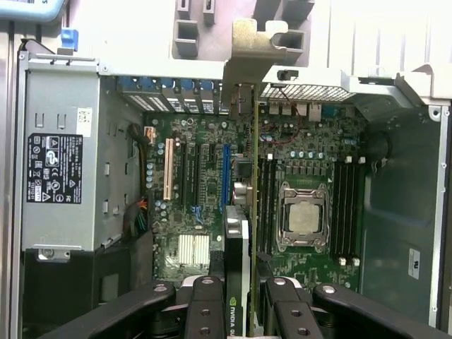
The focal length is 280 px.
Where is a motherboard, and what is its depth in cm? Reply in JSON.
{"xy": [309, 187], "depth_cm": 40.7}
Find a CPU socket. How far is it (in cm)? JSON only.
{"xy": [301, 218], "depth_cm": 40.2}
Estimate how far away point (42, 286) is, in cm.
25.6
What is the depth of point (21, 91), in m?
0.250
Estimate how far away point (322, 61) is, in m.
0.427
